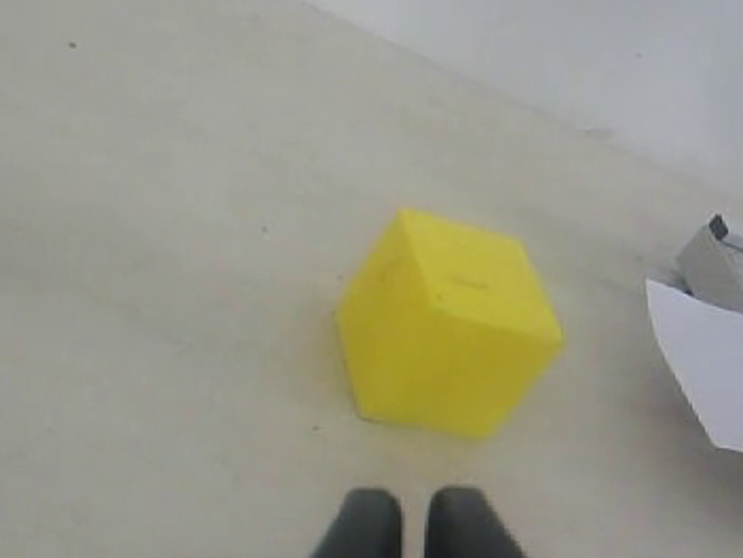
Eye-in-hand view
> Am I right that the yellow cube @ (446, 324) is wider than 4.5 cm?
Yep.
